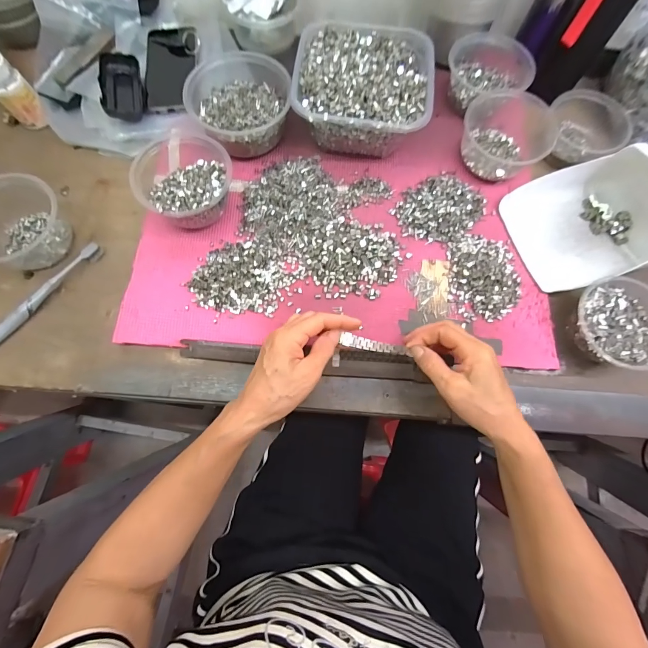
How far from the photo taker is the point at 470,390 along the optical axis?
302mm

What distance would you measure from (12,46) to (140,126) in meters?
0.262

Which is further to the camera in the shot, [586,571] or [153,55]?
[153,55]

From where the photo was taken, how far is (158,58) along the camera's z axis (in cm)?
50.9

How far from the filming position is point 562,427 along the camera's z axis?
0.386 meters

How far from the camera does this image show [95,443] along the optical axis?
3.286 feet

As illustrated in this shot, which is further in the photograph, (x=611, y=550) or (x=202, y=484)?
(x=611, y=550)

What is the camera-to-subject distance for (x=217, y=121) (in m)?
0.437

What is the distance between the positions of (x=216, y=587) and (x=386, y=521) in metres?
0.260

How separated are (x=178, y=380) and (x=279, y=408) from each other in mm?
163

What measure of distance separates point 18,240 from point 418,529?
2.226 feet

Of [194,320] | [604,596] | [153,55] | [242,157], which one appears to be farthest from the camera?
[153,55]

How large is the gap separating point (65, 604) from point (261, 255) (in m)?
0.370

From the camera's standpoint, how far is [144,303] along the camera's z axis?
407 millimetres

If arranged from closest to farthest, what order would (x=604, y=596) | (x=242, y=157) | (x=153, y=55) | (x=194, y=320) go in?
(x=604, y=596) < (x=194, y=320) < (x=242, y=157) < (x=153, y=55)

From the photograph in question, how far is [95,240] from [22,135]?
0.795 ft

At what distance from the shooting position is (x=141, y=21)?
53.3cm

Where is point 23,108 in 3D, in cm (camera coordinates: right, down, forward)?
(-41.4, -29.6, 46.1)

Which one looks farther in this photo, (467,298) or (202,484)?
(467,298)

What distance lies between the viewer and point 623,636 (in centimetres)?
26.2

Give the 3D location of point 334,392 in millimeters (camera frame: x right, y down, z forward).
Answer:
(13, 81, 397)

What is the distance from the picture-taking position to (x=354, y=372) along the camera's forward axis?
0.390m

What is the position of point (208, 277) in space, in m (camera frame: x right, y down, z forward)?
(-0.140, -0.057, 0.407)
